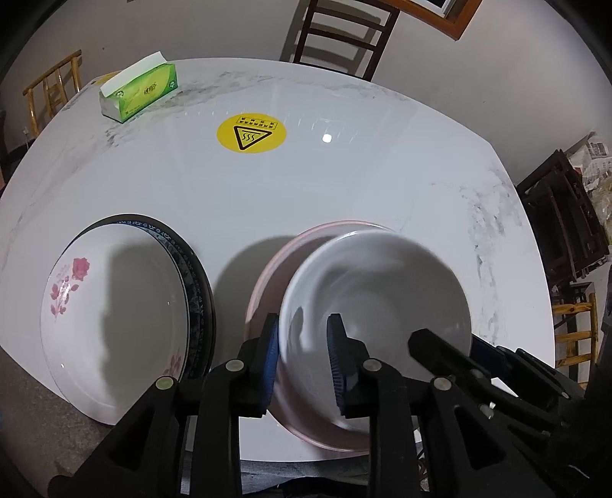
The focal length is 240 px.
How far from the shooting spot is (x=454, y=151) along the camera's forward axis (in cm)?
40.7

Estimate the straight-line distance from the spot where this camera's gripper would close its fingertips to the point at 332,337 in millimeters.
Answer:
35

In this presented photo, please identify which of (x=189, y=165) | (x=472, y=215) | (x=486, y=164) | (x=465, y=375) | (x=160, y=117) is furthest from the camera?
(x=486, y=164)

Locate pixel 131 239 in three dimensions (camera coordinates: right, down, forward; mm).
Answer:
(-151, -18, 164)

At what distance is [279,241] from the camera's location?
0.763ft

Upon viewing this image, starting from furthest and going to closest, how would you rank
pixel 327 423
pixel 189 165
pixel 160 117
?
pixel 160 117
pixel 189 165
pixel 327 423

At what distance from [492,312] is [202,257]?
1.279 ft

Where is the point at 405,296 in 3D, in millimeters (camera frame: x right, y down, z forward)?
(70, 25, 151)

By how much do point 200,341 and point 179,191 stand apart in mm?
170

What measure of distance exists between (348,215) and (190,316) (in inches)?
7.68

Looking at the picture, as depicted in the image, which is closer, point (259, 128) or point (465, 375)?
point (465, 375)

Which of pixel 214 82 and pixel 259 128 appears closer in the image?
pixel 259 128

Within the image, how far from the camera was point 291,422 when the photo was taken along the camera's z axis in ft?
0.33

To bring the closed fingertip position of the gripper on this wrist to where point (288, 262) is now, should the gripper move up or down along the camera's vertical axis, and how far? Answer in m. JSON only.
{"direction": "up", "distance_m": 0.033}

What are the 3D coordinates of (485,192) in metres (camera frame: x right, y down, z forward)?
(0.387, -0.145, 0.379)

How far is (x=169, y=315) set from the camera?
0.17 metres

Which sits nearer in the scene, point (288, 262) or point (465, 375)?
point (465, 375)

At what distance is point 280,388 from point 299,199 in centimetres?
20.2

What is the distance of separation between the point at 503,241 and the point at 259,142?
460mm

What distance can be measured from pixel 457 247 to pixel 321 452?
1.012ft

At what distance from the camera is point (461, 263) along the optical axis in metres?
0.28

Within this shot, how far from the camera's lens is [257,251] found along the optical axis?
224 millimetres

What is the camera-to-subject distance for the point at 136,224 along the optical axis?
16.9 centimetres

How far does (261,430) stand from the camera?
0.16m

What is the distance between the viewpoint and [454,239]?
292mm

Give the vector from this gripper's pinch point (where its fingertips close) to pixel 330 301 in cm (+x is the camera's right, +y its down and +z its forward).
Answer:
(1.7, -0.8, 2.2)

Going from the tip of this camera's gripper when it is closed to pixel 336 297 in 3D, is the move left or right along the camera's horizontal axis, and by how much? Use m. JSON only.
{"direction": "right", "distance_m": 0.021}
